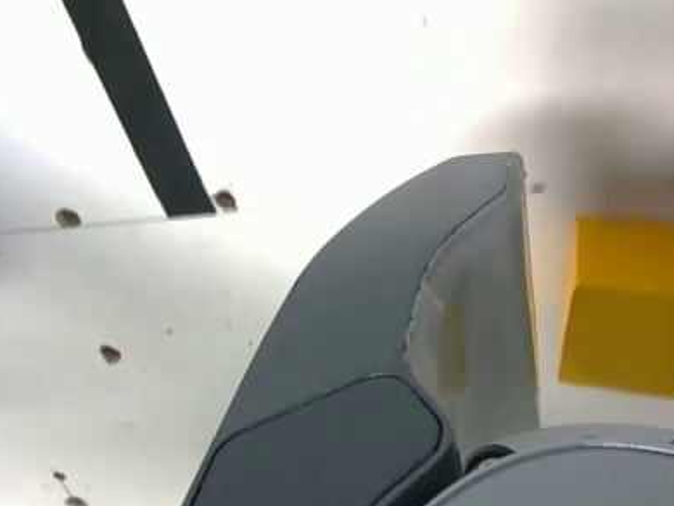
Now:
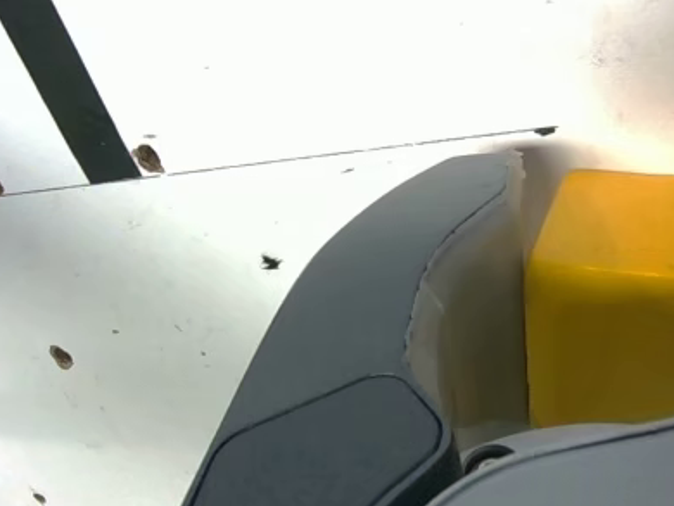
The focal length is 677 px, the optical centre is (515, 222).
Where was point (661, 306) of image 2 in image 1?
[624, 305]
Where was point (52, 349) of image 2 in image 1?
[102, 348]
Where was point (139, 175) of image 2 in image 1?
[214, 212]
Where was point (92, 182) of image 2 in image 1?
[169, 216]
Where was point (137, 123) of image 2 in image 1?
[220, 176]
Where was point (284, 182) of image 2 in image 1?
[339, 218]
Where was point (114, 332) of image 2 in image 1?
[168, 331]
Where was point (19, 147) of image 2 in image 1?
[105, 190]
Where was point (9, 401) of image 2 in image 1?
[45, 394]
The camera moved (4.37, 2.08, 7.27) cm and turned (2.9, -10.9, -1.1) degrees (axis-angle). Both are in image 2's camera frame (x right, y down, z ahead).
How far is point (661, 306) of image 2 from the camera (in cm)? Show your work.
In image 1: (624, 305)
Lens distortion: small
Corrected for the turn = (624, 305) rotated by (-2.9, 10.9, 1.1) degrees = (761, 349)
Shift in x = 761 − 661 = 100 px
Pixels from centre = 761 − 515 = 246 px
Depth = (focal length × move right − pixels from centre × move ahead) / shift = (677 × 4.37 − 246 × 7.27) / 100 = (2958.49 − 1788.42) / 100 = 1170.07 / 100 = 11.7 cm
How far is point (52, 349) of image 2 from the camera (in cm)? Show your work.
In image 1: (102, 348)
Lens distortion: small
Corrected for the turn = (102, 348) rotated by (-2.9, 10.9, 1.1) degrees = (257, 365)
Shift in x = 257 − 52 = 205 px
Pixels from centre = 257 − 515 = -258 px
Depth = (focal length × move right − pixels from centre × move ahead) / shift = (677 × 4.37 − (-258) × 7.27) / 205 = (2958.49 − (-1875.66)) / 205 = 4834.15 / 205 = 23.6 cm
